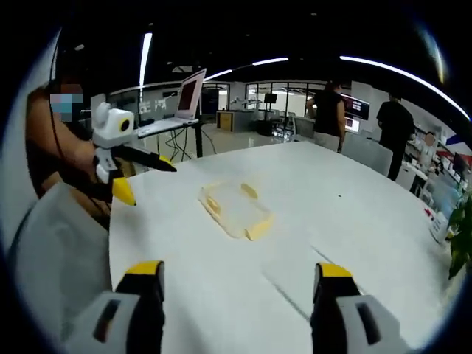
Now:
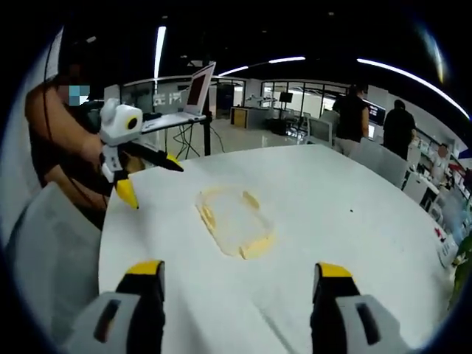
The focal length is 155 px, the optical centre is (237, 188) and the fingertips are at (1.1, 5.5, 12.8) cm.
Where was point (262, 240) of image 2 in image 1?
[263, 225]
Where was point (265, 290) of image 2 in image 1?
[270, 266]
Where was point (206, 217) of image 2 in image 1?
[210, 208]
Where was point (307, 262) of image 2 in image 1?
[304, 242]
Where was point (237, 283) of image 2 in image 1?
[246, 261]
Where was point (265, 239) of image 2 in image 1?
[265, 223]
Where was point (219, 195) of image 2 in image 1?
[220, 188]
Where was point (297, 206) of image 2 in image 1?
[291, 195]
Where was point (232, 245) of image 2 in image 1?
[237, 230]
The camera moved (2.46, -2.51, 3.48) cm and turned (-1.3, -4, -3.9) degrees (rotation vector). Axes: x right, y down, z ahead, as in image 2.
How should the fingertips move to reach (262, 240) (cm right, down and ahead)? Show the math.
Match in image 1: (263, 225)
Lens distortion: too large to triangulate
Estimated depth ≈ 26.1 cm
Right of the camera ≈ 4.4 cm
Down from the camera ≈ 9.3 cm
Offset = (right, down, depth) − fingertips = (4.4, 9.3, 26.1) − (1.1, 5.5, 12.8) = (3.3, 3.8, 13.3) cm
Would closing now pinch that exact spot? no
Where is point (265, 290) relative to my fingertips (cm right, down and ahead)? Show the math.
Match in image 1: (270, 266)
Lens distortion: too large to triangulate
Estimated depth ≈ 18.5 cm
Right of the camera ≈ 4.0 cm
Down from the camera ≈ 14.7 cm
Offset = (right, down, depth) − fingertips = (4.0, 14.7, 18.5) − (1.1, 5.5, 12.8) = (2.9, 9.2, 5.7) cm
Would closing now pinch that exact spot? no
